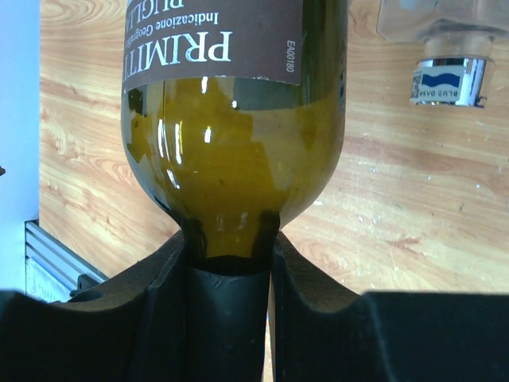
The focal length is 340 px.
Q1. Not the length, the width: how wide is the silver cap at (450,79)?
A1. approximately 2.1 centimeters

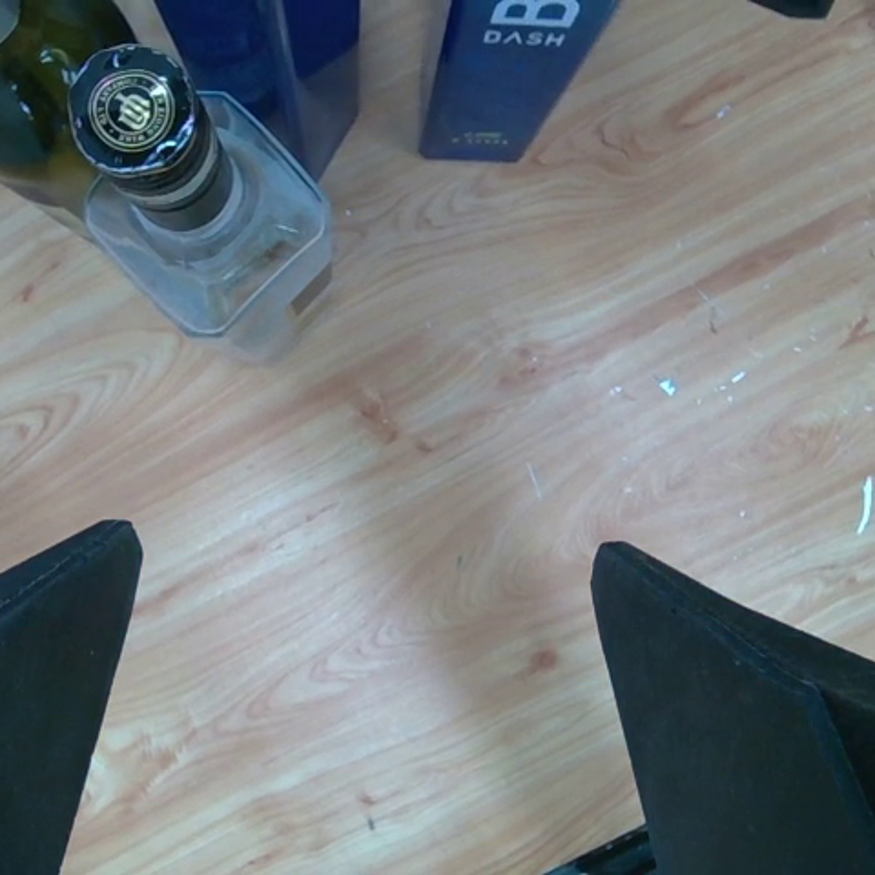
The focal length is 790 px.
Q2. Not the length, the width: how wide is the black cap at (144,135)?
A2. approximately 2.6 centimeters

